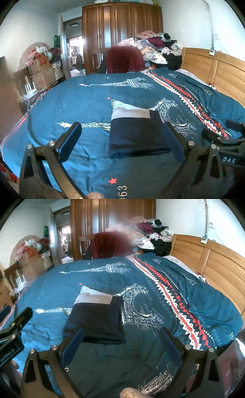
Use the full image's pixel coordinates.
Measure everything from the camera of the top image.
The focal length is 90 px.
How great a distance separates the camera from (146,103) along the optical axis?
25.36 inches

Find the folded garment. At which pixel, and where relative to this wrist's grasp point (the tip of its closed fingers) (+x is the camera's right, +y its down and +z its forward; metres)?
(134, 133), offset (0.065, 0.123, 0.262)

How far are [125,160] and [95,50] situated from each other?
214.1 centimetres

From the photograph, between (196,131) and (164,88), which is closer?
(196,131)

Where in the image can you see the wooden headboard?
[214, 70]

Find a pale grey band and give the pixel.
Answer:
(130,112)

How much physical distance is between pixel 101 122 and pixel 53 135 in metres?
0.287

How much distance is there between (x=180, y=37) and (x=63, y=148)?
2048 millimetres

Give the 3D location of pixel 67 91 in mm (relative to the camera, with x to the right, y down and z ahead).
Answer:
(-526, -69, 819)

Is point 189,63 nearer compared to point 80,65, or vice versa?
point 189,63

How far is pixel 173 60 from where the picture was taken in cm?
130.3

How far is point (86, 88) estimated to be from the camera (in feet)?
2.872

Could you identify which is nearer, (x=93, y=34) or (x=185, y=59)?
(x=185, y=59)

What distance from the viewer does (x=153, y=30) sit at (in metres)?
1.766

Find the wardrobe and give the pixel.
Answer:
(120, 31)

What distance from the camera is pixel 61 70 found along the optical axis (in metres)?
2.035

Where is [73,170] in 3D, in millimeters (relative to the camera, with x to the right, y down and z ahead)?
(-176, 272, 241)

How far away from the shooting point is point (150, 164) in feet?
0.909

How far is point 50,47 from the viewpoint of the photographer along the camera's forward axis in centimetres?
170.7

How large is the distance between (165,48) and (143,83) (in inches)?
42.65

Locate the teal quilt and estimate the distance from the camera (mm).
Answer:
[79, 104], 647 mm

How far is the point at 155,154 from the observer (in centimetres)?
31.2
